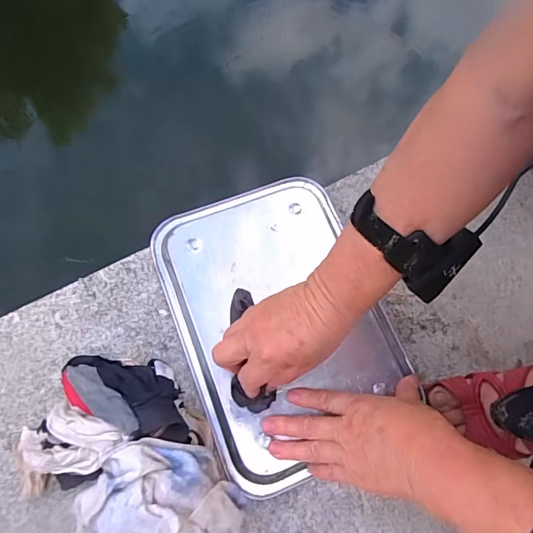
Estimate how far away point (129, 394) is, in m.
0.38
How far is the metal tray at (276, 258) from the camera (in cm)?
46.0
